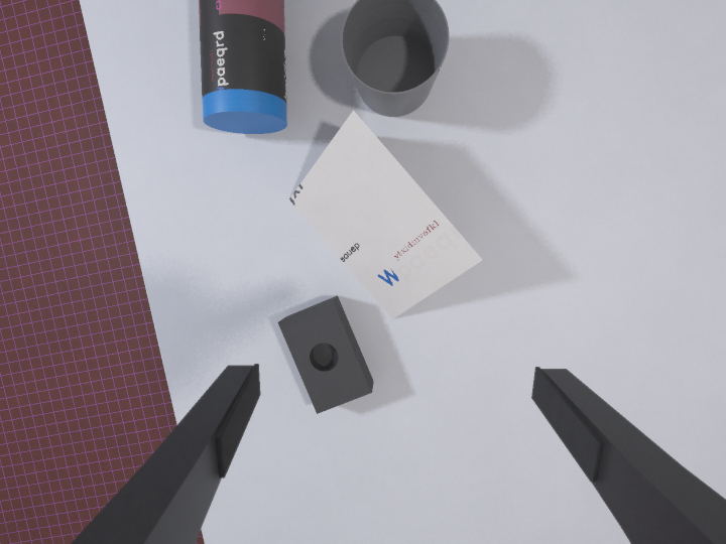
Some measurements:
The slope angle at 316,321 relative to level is 0°.
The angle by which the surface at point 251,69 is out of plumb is 62°.
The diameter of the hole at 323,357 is 2.3 cm.
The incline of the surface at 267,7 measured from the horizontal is 53°.
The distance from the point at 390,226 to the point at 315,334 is 10.4 cm.
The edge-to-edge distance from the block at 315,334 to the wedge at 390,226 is 2.2 cm.
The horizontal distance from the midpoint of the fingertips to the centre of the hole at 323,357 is 7.6 cm.
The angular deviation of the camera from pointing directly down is 5°.
